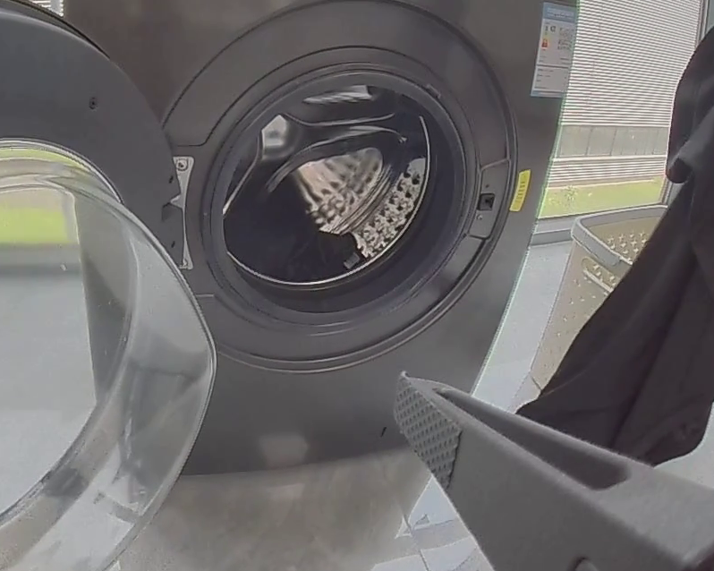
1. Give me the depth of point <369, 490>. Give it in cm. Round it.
79 cm or so.
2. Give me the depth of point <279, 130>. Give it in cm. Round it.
47 cm or so.
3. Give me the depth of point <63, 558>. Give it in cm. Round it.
27 cm or so.
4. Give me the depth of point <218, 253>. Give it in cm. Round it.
50 cm or so.
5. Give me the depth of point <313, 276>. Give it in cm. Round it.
65 cm or so.
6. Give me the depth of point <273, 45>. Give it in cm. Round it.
40 cm or so.
